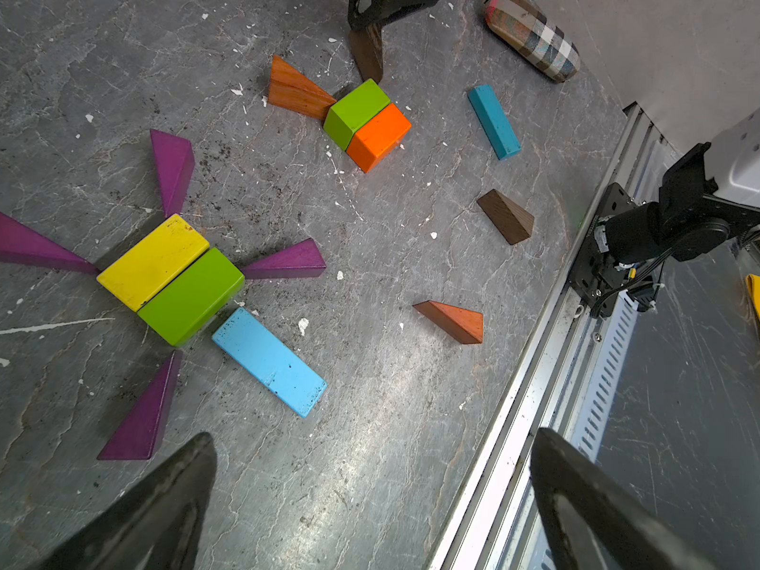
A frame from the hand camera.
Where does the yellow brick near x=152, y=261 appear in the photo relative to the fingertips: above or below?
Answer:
Above.
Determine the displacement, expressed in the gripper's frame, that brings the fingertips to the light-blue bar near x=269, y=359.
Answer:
0.075 m to the left / 0.068 m down / 0.117 m forward.
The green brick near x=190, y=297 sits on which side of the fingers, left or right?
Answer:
Left.
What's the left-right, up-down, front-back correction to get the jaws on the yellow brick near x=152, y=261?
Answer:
0.142 m to the left / 0.002 m up / 0.124 m forward.
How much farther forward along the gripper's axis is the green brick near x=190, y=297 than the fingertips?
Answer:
Approx. 0.117 m.
